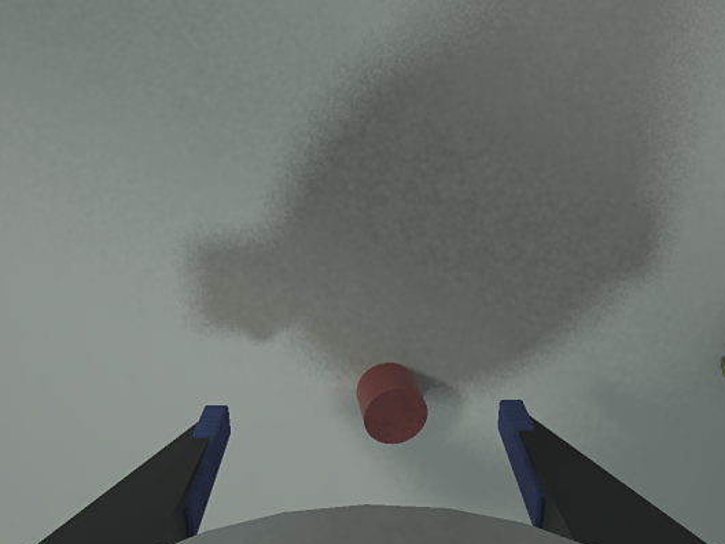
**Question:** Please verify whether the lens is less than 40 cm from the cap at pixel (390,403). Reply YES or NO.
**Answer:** YES

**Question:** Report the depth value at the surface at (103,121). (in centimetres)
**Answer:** 14.0 cm

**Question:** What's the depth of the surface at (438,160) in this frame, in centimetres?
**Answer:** 15.6 cm

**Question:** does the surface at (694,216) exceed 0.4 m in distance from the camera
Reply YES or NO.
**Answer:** NO

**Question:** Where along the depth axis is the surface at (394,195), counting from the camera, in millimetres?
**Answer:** 157 mm

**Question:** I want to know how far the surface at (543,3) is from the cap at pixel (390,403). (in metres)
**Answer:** 0.109 m

